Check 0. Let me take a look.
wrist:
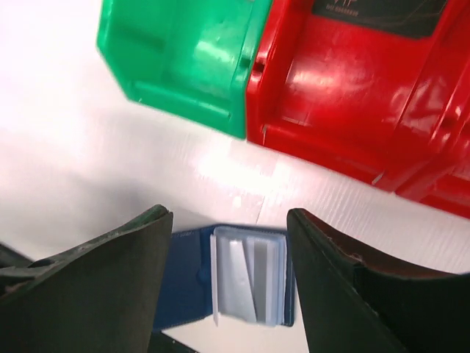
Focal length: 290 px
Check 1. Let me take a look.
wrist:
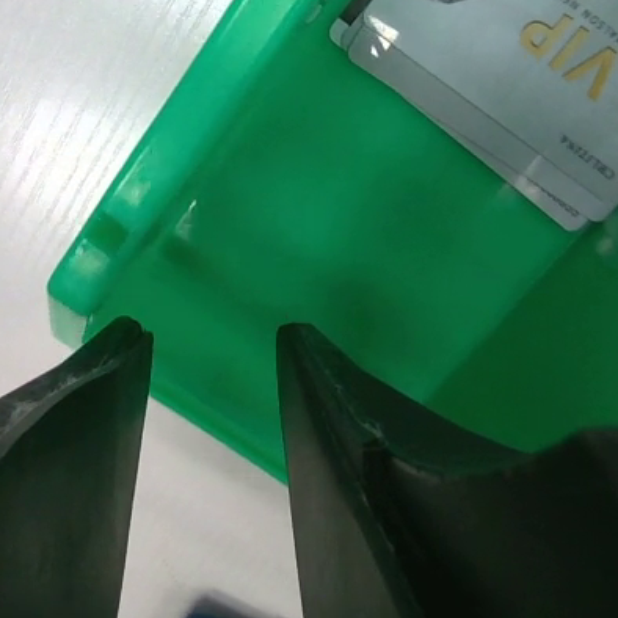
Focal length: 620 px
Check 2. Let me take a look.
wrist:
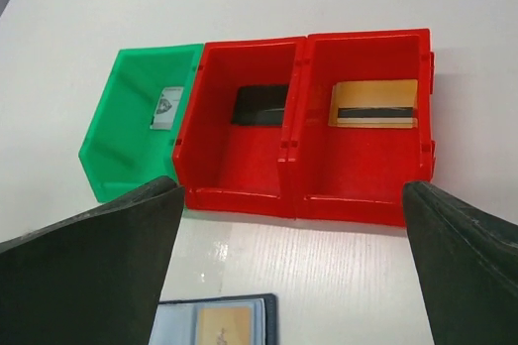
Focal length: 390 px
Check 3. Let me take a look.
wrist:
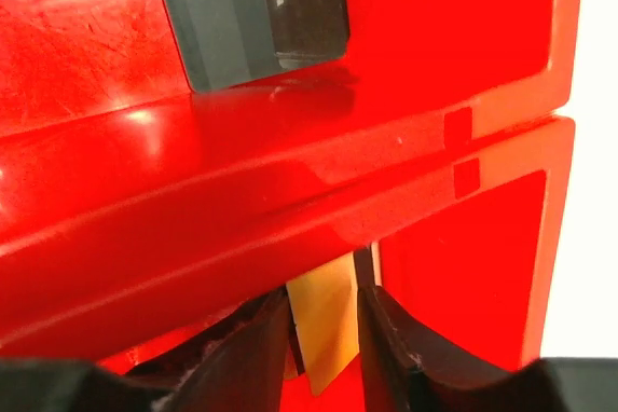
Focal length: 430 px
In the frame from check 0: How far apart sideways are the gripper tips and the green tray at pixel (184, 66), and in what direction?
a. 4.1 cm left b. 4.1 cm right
a
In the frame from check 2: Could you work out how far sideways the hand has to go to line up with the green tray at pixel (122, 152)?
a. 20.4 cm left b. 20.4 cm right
a
